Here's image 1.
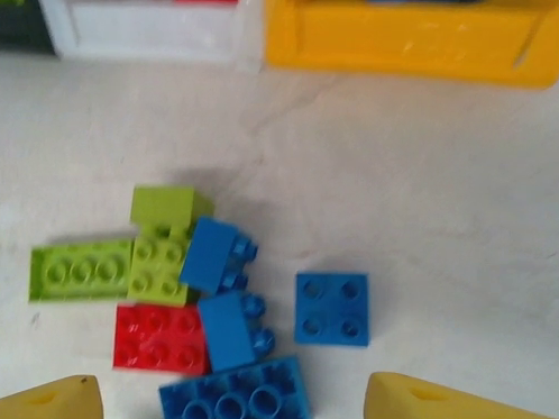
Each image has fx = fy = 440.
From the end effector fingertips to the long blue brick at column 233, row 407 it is 11.1 cm.
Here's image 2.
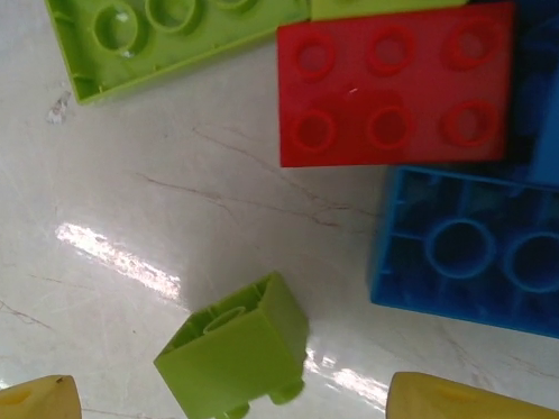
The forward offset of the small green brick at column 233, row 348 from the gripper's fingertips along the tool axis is 1.1 cm.
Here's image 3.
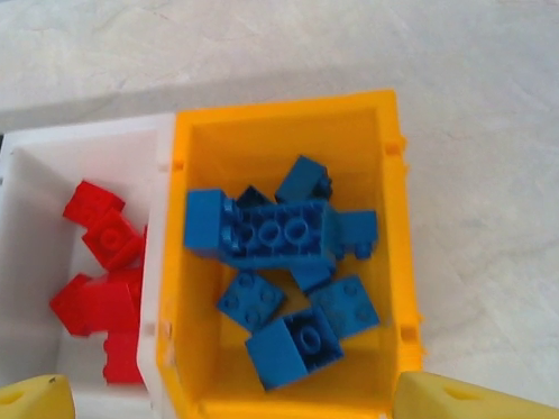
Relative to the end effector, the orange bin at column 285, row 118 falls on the right.
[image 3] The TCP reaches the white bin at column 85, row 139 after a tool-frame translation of 8.9 cm left, 0.3 cm up and 20.1 cm forward.
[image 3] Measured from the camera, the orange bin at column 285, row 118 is 23.9 cm away.
